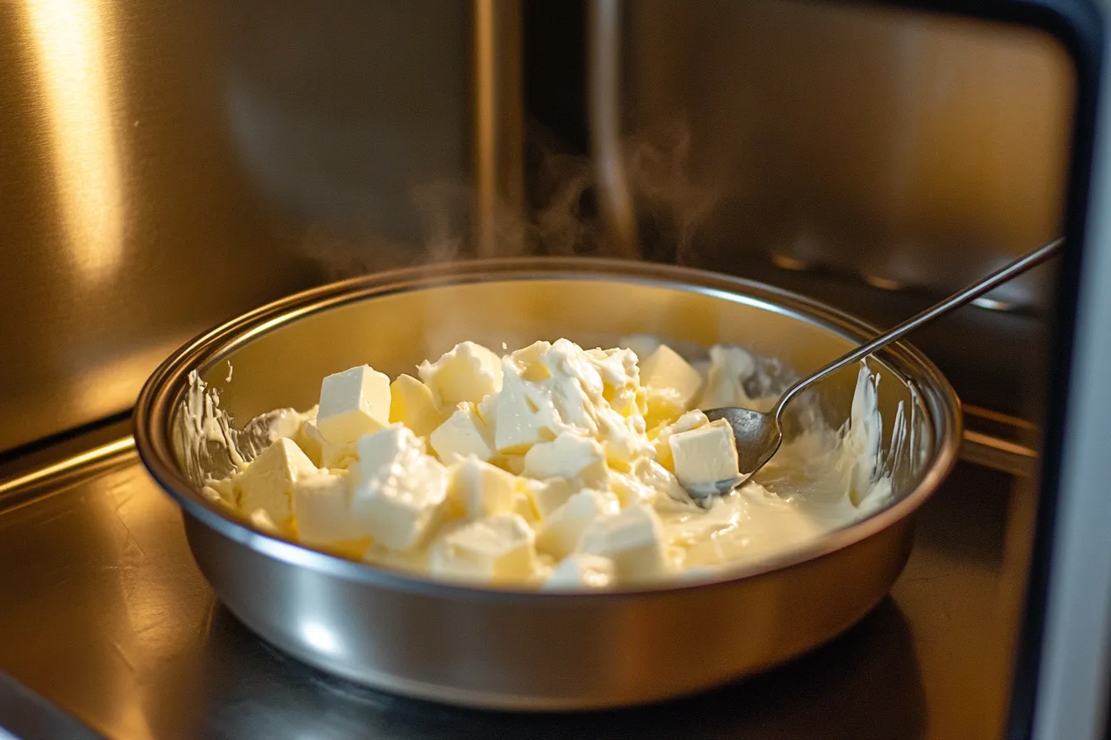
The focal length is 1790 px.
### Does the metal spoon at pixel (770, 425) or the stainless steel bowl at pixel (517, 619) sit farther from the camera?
The metal spoon.

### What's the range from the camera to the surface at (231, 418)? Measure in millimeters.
Approx. 597 mm.

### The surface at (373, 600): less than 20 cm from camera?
No.

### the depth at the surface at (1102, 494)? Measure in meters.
Approx. 0.383 m.

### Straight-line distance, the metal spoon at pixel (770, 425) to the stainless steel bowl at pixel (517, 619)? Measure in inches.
Approx. 6.9 in.

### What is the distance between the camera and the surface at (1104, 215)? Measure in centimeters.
Approx. 36.8 cm.

